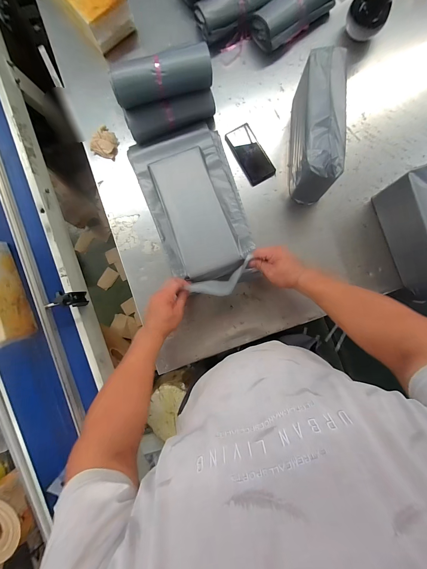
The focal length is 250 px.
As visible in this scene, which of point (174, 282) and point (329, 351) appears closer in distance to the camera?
point (174, 282)

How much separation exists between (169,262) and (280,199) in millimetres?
355

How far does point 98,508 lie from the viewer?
0.27 m

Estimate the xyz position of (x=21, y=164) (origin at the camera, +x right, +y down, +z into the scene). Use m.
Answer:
(-0.648, -0.404, 0.850)

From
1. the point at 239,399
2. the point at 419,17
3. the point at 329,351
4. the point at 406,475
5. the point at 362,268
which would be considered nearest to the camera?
the point at 406,475

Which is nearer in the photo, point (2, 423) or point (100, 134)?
point (100, 134)

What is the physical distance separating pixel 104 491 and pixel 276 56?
1090mm

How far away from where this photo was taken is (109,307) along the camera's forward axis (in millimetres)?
1639

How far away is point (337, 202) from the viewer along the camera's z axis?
26.99 inches

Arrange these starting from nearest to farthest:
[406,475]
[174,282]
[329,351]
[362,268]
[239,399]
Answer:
1. [406,475]
2. [239,399]
3. [174,282]
4. [362,268]
5. [329,351]

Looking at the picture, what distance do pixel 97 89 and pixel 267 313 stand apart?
2.653 feet

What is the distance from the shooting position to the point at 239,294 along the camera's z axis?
0.67 meters

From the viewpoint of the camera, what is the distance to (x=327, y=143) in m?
0.56

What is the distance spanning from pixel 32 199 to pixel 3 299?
0.35 m

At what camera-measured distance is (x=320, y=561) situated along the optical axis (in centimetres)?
15.3

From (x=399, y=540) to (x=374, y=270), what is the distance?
0.64 metres

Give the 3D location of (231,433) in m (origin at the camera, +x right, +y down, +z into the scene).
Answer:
(0.019, 0.162, 0.273)

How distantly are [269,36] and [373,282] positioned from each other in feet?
2.39

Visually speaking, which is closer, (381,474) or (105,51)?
(381,474)

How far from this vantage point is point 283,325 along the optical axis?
2.172 feet

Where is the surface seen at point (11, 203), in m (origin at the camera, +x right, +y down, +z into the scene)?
(-0.609, -0.244, 0.759)

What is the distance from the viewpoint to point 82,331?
855 millimetres

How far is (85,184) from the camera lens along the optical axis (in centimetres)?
151.5
